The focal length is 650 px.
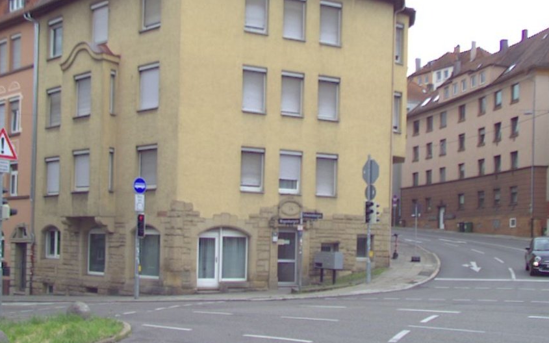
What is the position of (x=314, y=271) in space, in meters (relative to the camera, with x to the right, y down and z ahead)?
(1.68, 4.14, 27.43)

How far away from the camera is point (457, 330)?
38.0ft

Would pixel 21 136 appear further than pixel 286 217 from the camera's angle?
Yes

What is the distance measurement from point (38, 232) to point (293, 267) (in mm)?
12776

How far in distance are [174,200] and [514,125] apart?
43347 mm

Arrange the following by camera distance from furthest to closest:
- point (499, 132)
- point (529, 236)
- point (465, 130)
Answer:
1. point (465, 130)
2. point (499, 132)
3. point (529, 236)

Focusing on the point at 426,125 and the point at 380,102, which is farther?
the point at 426,125

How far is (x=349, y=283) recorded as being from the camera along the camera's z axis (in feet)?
85.8

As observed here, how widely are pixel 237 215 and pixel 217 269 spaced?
7.30ft

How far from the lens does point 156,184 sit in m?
25.7

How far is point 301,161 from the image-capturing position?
90.5 feet

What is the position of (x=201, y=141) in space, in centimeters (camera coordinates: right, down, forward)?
(-292, -114, 2562)

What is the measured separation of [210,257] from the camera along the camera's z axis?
2596 cm

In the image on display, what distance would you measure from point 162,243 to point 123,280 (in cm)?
283

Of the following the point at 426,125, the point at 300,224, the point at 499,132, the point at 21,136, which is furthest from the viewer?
the point at 426,125

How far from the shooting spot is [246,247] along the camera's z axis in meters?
26.4

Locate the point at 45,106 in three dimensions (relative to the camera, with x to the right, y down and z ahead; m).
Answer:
(-11.12, -3.08, 31.08)

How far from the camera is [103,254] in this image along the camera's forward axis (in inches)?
1077

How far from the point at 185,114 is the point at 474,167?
45640 millimetres

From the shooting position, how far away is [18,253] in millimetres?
31793

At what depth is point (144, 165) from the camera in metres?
26.4

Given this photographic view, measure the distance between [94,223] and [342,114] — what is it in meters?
11.5
